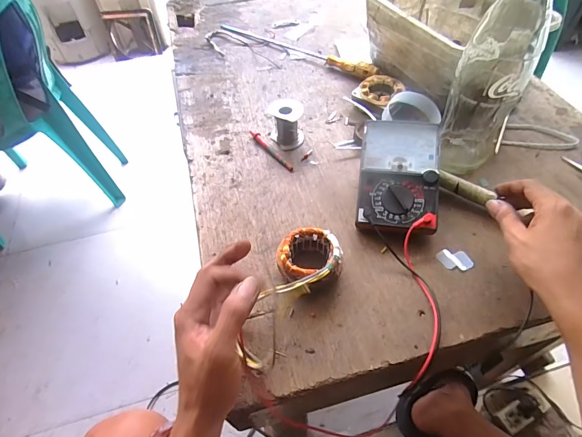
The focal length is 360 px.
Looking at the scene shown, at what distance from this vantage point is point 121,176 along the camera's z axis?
1.449 m

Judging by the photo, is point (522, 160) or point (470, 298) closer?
point (470, 298)

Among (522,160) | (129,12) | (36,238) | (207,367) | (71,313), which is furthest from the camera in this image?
(129,12)

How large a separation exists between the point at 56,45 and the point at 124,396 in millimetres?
2178

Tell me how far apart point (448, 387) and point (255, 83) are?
0.698 metres

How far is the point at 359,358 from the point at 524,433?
24.58 inches

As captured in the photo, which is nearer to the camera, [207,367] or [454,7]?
[207,367]

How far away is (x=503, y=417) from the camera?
73.6 cm

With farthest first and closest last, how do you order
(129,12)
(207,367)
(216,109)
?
(129,12)
(216,109)
(207,367)

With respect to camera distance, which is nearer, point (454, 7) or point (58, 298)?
point (454, 7)

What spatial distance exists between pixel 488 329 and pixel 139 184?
4.498 feet

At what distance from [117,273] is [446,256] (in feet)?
3.516

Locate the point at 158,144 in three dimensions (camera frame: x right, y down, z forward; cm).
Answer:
(-65.2, -36.2, 174.8)

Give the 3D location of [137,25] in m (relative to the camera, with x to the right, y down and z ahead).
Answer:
(-0.979, -1.231, 2.269)

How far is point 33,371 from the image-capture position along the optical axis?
1.023 meters

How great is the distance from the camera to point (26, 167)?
1.501m

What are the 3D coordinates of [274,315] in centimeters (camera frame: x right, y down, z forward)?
(-1.9, 11.1, 40.6)

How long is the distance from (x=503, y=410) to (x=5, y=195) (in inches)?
71.60

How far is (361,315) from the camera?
1.302ft

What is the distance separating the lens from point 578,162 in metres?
0.529

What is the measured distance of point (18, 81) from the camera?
908 millimetres

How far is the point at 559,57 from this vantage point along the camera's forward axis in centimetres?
201.4

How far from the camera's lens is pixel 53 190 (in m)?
1.638
